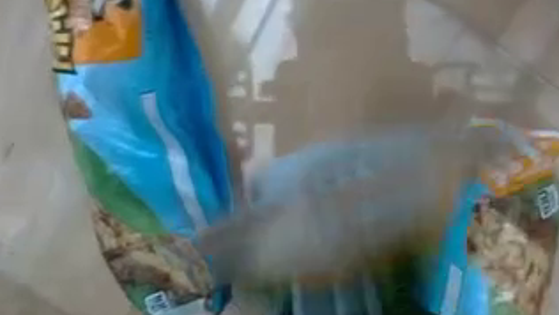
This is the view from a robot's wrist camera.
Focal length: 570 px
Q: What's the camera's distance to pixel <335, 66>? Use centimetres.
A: 16.1 cm, roughly.
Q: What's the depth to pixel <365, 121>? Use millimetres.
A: 164 mm, roughly.
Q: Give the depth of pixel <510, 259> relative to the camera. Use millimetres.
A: Its depth is about 136 mm.
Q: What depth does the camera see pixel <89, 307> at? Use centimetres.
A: Depth: 18.7 cm.
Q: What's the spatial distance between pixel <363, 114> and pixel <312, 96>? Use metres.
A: They're about 0.015 m apart.
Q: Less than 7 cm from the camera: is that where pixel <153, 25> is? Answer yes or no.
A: No.
